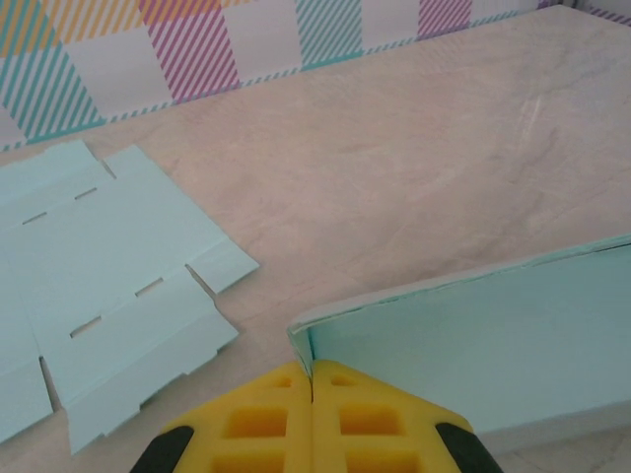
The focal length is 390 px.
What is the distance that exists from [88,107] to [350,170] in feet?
1.10

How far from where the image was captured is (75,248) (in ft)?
0.99

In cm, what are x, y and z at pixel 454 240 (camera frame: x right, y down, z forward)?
(10.0, 0.2, 26.9)

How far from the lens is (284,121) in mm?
403

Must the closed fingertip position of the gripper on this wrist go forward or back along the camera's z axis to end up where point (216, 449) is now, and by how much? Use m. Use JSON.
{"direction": "back", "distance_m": 0.035}

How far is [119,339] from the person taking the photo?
240 millimetres

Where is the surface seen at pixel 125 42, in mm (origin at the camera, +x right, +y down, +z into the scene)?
(-205, -217, 426)

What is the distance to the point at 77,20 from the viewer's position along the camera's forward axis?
0.40m

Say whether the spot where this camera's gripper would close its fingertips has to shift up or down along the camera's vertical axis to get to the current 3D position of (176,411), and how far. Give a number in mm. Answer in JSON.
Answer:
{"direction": "down", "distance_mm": 58}

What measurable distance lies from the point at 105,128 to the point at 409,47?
38.6 cm

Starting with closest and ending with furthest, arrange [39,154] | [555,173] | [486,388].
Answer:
[486,388], [555,173], [39,154]

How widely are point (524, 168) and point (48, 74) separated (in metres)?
0.49

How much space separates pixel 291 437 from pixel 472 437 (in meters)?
0.03

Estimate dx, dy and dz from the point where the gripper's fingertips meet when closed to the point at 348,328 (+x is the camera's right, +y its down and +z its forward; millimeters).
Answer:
(10, -9, 17)

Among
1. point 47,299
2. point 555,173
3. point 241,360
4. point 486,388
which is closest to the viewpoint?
point 486,388

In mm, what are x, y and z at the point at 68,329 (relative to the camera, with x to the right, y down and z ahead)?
(-157, 60, 249)

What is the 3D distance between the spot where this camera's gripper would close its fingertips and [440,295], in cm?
4.7

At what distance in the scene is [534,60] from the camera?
1.444 ft

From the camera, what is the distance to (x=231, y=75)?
1.610 ft

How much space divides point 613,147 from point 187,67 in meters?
0.45

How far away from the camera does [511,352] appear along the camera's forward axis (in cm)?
11.1

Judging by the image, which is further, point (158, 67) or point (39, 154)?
point (158, 67)

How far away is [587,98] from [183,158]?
399 mm

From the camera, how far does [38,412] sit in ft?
0.69

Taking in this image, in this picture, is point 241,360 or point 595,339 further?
point 241,360

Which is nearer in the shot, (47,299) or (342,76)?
(47,299)

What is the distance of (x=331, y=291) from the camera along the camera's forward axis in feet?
0.82
